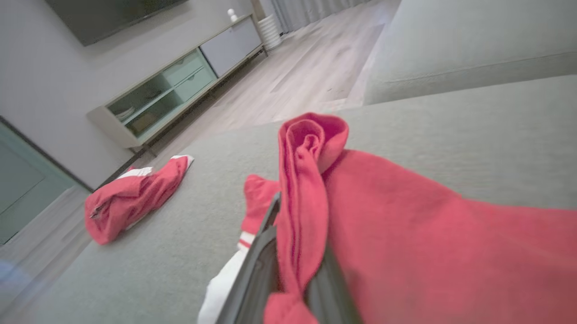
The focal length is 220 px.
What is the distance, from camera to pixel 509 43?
0.32 meters

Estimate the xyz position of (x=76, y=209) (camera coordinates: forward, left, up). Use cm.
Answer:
(171.5, 169.1, -23.6)

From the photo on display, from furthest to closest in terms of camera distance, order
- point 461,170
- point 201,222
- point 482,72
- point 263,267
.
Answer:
point 482,72 → point 201,222 → point 461,170 → point 263,267

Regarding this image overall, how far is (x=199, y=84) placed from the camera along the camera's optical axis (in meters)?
2.03

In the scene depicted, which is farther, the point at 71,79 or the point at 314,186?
the point at 71,79

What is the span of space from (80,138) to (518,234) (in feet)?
7.61

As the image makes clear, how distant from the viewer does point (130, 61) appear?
1.87 metres

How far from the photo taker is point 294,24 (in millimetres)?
3275

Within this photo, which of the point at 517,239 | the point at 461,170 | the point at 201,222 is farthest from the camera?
the point at 201,222

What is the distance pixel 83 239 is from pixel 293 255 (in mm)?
1748

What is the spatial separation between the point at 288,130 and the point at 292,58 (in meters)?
2.37

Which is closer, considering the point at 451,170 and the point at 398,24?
the point at 451,170

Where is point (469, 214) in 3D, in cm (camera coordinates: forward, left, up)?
(11.7, -9.7, -1.8)

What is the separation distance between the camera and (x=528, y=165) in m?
0.15

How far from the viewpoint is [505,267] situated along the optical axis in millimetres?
96

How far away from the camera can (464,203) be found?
0.402ft

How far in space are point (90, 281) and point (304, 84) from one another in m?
1.53

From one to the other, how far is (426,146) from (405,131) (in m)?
0.04

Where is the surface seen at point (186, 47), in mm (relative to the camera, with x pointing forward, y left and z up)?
(2268, 1062, 1378)

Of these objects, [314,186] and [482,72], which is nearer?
[314,186]

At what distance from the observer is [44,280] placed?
1.16 m

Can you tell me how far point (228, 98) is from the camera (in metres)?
2.13

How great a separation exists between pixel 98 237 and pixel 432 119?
0.48 metres
